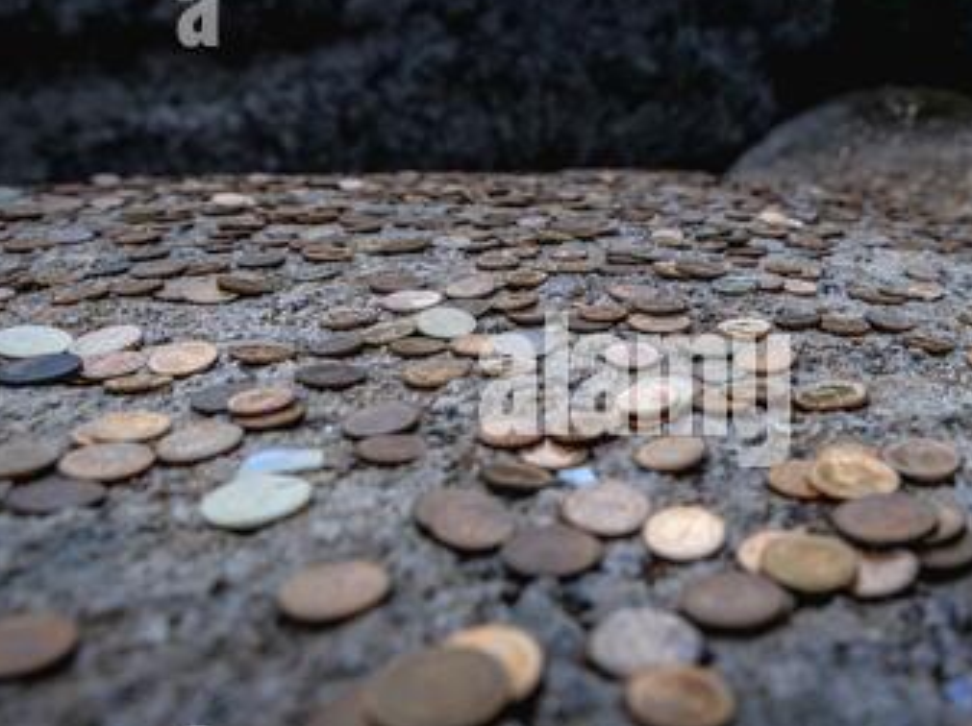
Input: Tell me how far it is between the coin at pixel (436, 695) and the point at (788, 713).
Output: 5.8 centimetres
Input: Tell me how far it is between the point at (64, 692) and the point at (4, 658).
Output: 1.3 centimetres
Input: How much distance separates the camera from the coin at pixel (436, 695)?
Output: 19.2 centimetres
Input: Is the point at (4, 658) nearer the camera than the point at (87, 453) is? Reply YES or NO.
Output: YES
